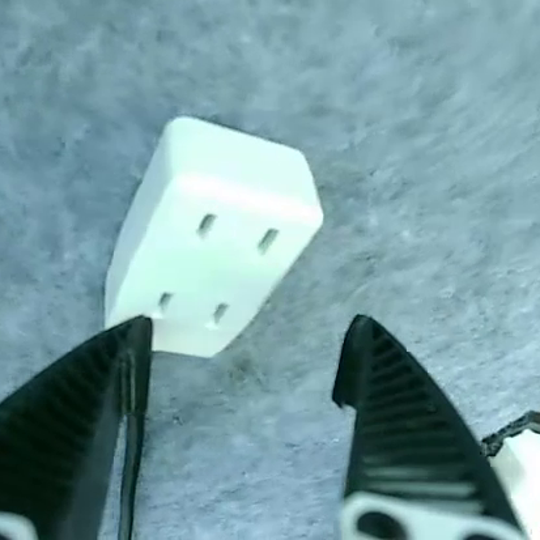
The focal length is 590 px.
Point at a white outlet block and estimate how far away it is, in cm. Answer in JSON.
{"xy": [224, 213], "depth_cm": 10.4}
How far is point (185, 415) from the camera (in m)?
0.17
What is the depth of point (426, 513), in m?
0.07
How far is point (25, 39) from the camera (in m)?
0.09
